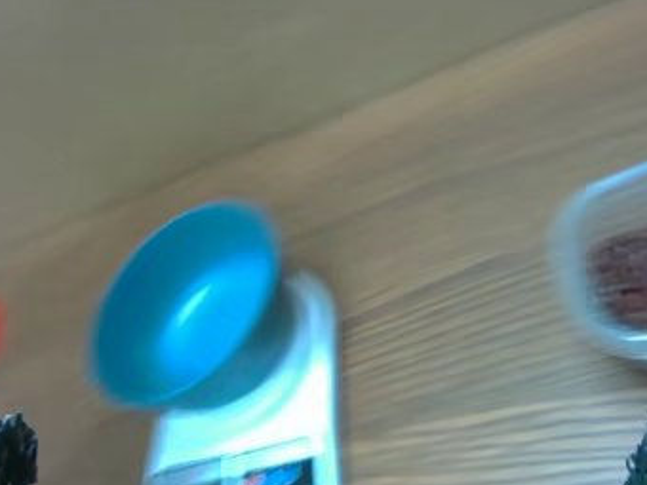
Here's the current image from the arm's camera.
**Question:** From the camera's point of view, which is nearer: the point at <212, 436> or the point at <288, 175>?
**Answer:** The point at <212, 436>

**Question:** Given the point at <214, 482> and the point at <52, 314>, return the one farther from the camera.
**Answer:** The point at <52, 314>

**Question:** Which lies at the greater depth: the point at <352, 482> or the point at <423, 215>?
**Answer:** The point at <423, 215>

**Question:** What's the depth of the point at <351, 375> in this frame?
**Answer:** 18.3 inches

**Question:** Next, the distance between the point at <288, 175> and the point at <214, 482>.
**Answer:** 12.7 inches

**Question:** How far is the point at <52, 314> located from the point at <423, 215>?
**Answer:** 18.0 inches

**Question:** Say how far the point at <212, 436> is from the point at <352, 482>.
**Answer:** 4.5 inches

